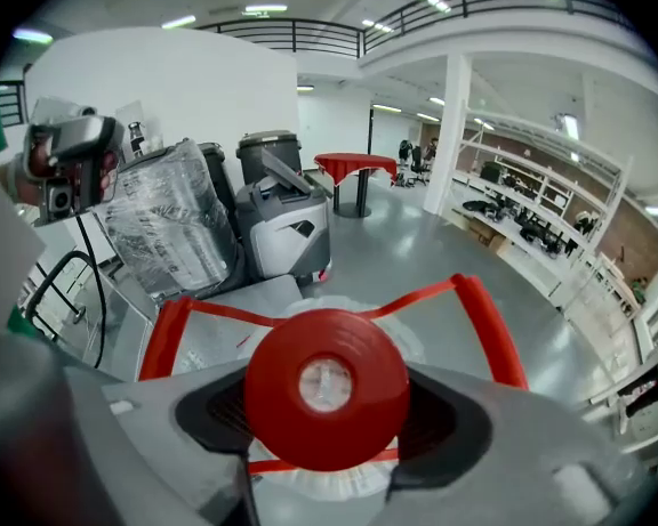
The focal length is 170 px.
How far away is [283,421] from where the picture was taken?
0.06 m

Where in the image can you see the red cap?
[326, 388]

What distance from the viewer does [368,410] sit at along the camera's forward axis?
0.209 ft

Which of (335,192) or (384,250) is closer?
(384,250)

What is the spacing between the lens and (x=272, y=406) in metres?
0.07

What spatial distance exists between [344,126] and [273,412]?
5935mm

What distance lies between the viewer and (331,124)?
4213 mm

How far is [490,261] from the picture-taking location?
1.57m

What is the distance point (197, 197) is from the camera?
2.553ft

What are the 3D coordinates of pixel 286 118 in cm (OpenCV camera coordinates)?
(-53.2, -182.6, 181.7)

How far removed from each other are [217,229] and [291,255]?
48.8 cm

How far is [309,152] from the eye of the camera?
14.473ft

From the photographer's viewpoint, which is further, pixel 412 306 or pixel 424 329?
pixel 412 306

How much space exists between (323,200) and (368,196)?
229.4cm

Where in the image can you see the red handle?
(489, 330)

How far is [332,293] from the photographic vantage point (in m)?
1.24

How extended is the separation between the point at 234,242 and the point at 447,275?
182.2 centimetres

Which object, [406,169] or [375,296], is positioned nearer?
[375,296]

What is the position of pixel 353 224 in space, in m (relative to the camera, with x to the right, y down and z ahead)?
(0.300, -0.478, 2.095)
